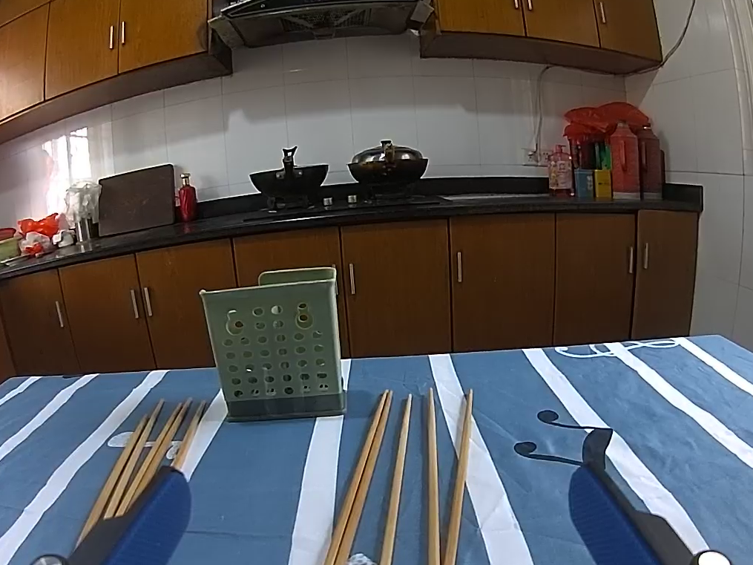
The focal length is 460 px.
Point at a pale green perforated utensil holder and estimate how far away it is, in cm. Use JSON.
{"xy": [274, 333], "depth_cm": 44.0}
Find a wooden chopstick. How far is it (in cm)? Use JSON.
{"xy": [403, 441], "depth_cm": 41.4}
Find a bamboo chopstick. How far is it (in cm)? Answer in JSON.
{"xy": [349, 497], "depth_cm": 33.5}
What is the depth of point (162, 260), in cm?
150.0
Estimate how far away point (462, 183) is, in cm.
206.7
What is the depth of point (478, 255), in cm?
161.0
